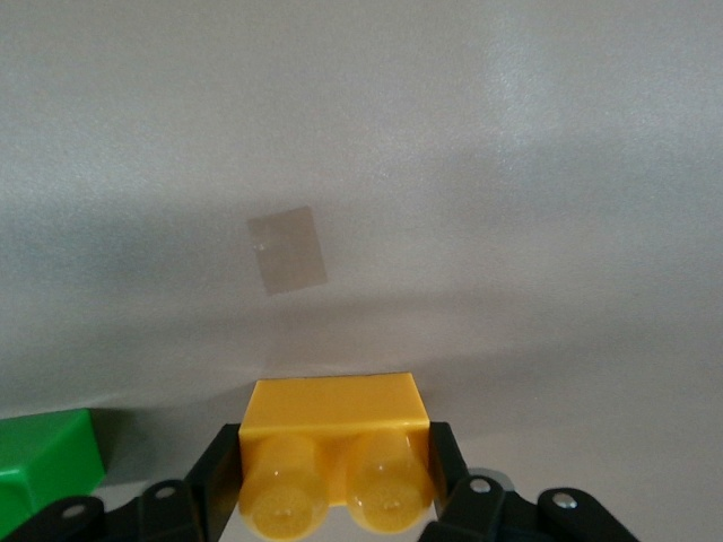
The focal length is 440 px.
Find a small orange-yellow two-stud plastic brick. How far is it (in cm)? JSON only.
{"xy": [332, 440], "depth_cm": 14.2}
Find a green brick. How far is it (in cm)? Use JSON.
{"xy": [51, 462], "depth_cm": 14.9}
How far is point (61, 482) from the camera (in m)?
0.152
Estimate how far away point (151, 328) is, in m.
0.170
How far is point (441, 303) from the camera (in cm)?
17.8
